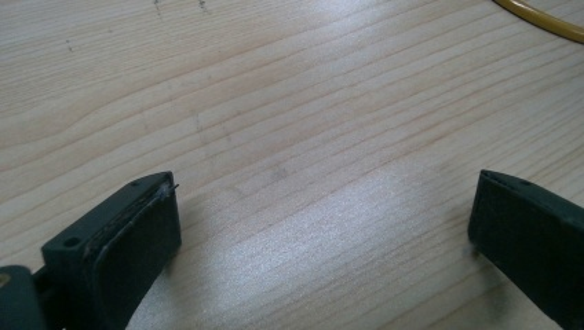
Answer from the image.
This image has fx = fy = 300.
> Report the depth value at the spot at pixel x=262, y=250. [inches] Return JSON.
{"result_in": 4.0}
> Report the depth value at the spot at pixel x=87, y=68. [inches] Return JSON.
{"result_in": 5.2}
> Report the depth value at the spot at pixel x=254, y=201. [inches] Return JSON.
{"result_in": 4.3}
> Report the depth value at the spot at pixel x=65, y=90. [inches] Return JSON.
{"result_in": 5.0}
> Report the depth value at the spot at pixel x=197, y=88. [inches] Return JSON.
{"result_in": 5.0}
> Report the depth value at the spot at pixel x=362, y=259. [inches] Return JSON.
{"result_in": 4.0}
